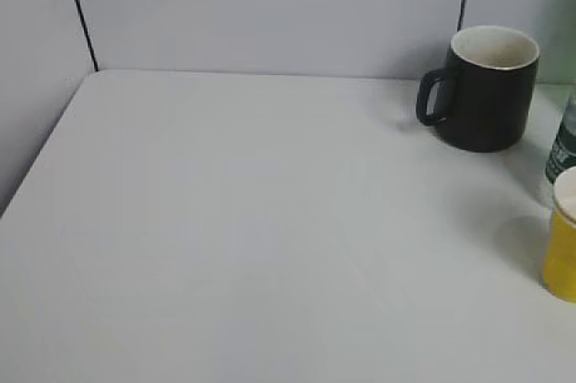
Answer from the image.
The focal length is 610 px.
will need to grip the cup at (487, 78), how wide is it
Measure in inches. 4.0 inches
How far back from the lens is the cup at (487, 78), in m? 0.539 metres
